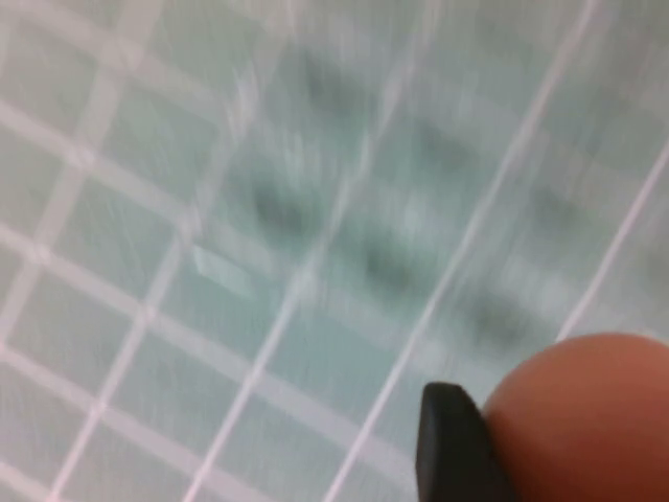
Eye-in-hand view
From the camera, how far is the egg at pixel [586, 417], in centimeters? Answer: Approximately 9.8 cm
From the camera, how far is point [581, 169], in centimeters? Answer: Approximately 23.6 cm
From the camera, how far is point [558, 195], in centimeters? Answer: Approximately 23.7 cm
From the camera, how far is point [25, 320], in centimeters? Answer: Approximately 25.2 cm
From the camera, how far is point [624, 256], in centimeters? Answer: Approximately 23.8 cm
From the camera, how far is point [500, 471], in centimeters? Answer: Approximately 8.8 cm
